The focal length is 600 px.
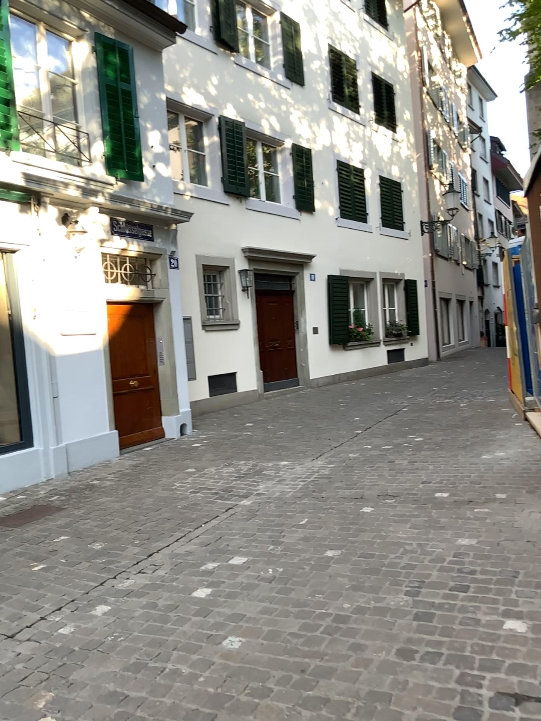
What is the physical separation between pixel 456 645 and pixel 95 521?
3110mm

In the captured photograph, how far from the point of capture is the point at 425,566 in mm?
3221

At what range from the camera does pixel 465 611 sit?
8.81ft

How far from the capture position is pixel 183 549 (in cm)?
390

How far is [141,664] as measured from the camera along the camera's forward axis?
2523mm

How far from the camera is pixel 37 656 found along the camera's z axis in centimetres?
269

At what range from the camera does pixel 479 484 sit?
4605 mm

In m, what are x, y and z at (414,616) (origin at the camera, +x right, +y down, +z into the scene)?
(0.65, 1.18, 2.69)

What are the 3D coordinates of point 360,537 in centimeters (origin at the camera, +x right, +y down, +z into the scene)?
(57, 116, 376)

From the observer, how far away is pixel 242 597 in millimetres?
3090

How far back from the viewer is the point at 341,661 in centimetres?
239

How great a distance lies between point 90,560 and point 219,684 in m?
1.81

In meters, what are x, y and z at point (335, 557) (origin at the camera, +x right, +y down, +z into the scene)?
(0.38, 1.19, 3.48)

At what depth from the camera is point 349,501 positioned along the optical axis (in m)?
4.55
